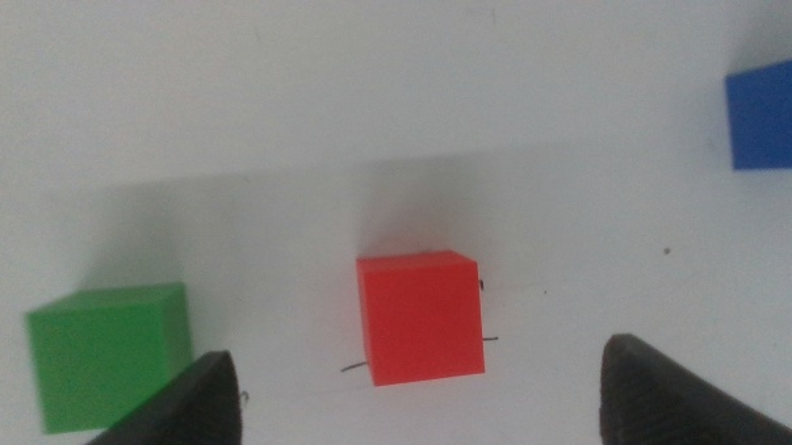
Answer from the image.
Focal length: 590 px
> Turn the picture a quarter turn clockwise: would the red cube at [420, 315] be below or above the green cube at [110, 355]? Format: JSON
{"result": "below"}
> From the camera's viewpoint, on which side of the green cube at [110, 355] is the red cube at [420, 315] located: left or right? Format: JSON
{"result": "right"}
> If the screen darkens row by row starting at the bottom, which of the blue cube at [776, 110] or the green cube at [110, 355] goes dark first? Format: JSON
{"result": "the green cube"}
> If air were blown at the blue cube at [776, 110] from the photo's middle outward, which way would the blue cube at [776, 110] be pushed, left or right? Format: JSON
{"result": "right"}
